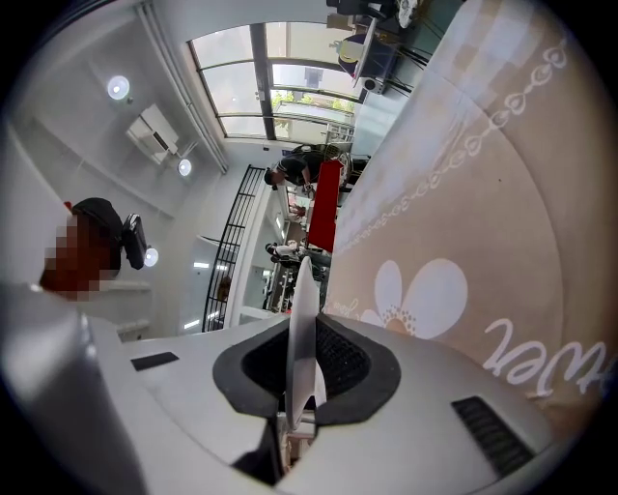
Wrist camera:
**Determine whether the surface at (315, 165) is positioned at a distance of less than 4 feet from the camera. (Y/N)**
N

**distance from camera to the surface at (297, 160), in feet? Digits only.**
5.4

**Compared with the surface at (236, 124), is the surface at (306, 108) closer to the camera? (Y/N)**
Y

**Say the depth of the surface at (267, 151). [feet] Digits only.**
14.5

**The surface at (435, 254) and the surface at (242, 231): how much farther off is the second one, in feet? Digits only.**
15.5

**Tell me the distance between the surface at (306, 108) and the surface at (267, 151). [feet] Digits only.**
6.3

